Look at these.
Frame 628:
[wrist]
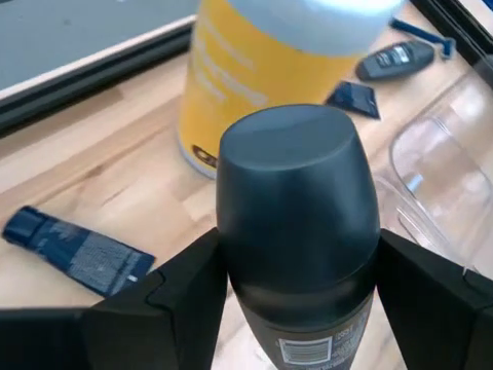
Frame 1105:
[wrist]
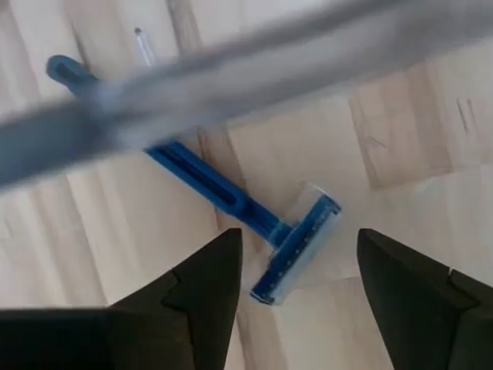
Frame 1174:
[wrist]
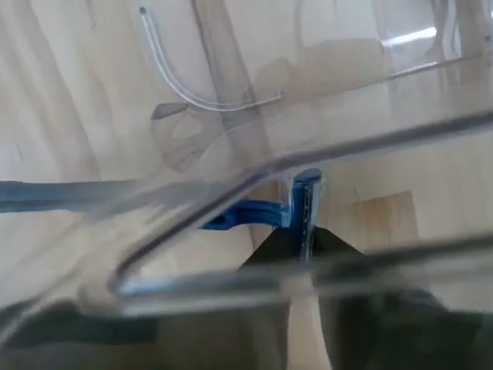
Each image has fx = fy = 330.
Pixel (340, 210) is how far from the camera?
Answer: About 11.8 centimeters.
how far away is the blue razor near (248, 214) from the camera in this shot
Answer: About 12.1 centimeters.
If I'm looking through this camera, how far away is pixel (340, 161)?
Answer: About 11.3 centimeters.
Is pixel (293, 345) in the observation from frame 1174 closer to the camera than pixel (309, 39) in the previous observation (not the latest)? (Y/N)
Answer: N.
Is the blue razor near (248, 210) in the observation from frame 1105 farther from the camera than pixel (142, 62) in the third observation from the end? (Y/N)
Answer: N.
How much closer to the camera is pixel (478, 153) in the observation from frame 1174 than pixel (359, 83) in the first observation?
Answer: 32.7 centimeters.
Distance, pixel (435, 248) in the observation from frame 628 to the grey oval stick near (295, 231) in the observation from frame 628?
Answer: About 36.8 centimeters.
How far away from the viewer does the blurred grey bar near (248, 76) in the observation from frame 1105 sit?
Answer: About 11.7 centimeters.
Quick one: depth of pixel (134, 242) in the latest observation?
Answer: About 14.0 centimeters.
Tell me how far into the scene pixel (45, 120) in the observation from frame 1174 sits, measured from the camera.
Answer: About 13.7 centimeters.
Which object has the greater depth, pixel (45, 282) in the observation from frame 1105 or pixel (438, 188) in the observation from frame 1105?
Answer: Pixel (45, 282) in the observation from frame 1105.
